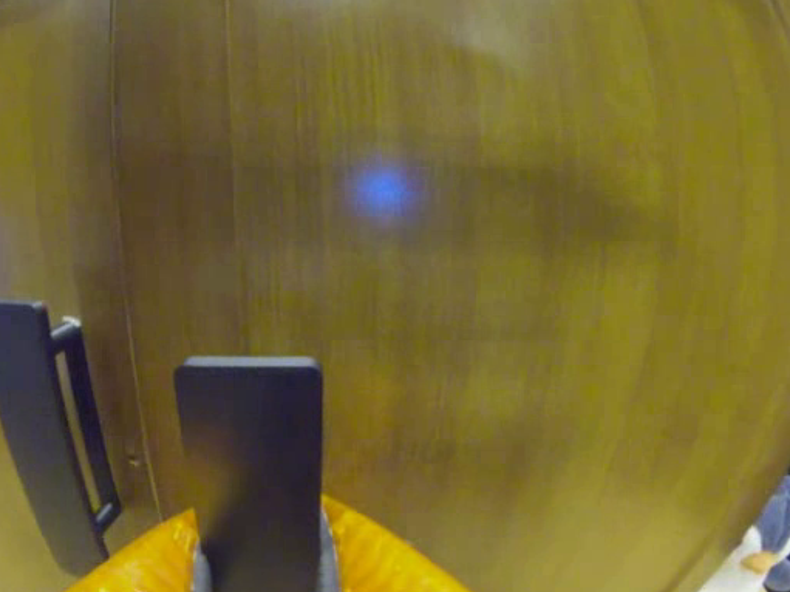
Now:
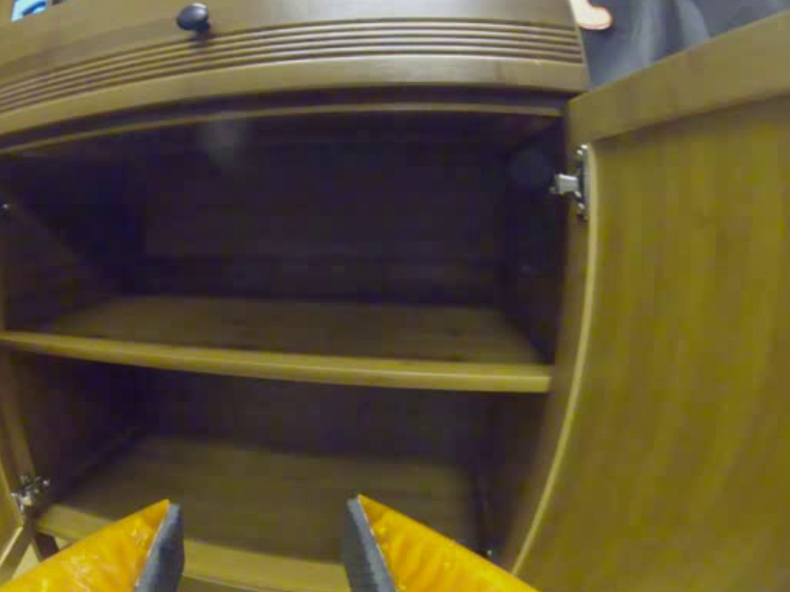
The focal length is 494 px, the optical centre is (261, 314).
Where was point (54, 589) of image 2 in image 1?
on the gripper
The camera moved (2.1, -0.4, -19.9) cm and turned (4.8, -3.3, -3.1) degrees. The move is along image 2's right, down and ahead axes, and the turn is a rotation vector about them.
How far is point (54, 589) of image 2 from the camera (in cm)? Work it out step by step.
In image 1: it moves with the camera, so can't triangulate
Depth ~ 9.1 cm
